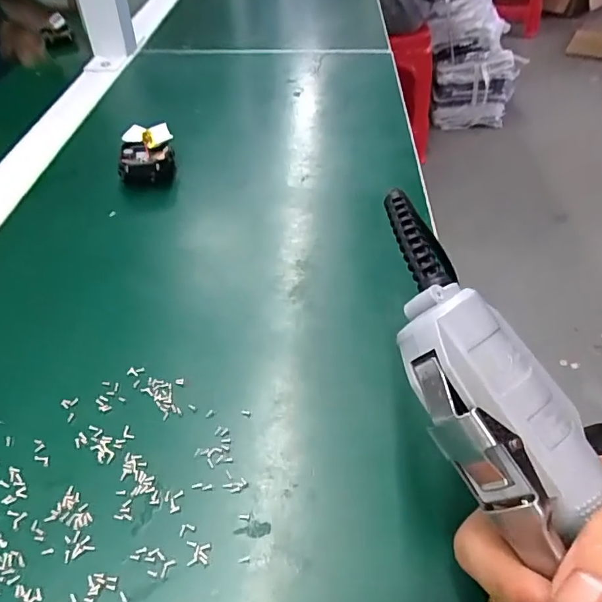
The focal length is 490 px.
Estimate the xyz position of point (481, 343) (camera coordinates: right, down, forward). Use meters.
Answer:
(0.057, 0.014, 0.157)

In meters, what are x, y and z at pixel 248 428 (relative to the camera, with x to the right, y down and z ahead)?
(-0.025, 0.060, 0.226)

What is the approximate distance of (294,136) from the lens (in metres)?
0.451

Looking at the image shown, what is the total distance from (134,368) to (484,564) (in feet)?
0.585

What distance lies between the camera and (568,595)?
0.130m

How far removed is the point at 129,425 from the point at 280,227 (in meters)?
0.177

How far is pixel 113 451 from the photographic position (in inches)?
8.44

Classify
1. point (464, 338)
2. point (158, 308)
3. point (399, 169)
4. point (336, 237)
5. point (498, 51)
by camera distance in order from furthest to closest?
point (498, 51) > point (399, 169) > point (336, 237) > point (158, 308) > point (464, 338)

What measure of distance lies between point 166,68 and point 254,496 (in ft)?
1.777

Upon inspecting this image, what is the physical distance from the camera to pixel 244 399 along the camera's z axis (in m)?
0.238

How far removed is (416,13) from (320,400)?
7.350 ft

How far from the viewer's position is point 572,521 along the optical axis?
14.7 centimetres

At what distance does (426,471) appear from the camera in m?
0.214

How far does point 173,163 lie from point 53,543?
0.286 metres

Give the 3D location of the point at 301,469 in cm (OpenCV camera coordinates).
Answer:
(0.0, 7.4, 21.2)

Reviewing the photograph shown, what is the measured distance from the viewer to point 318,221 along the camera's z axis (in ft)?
1.144

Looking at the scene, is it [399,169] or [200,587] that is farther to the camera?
[399,169]

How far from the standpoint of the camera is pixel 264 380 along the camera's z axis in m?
0.248

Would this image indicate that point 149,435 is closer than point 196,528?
No

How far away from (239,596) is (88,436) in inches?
3.90

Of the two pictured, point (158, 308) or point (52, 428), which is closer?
point (52, 428)

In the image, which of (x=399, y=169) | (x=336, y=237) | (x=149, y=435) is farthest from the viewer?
(x=399, y=169)

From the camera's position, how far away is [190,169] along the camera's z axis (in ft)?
1.273
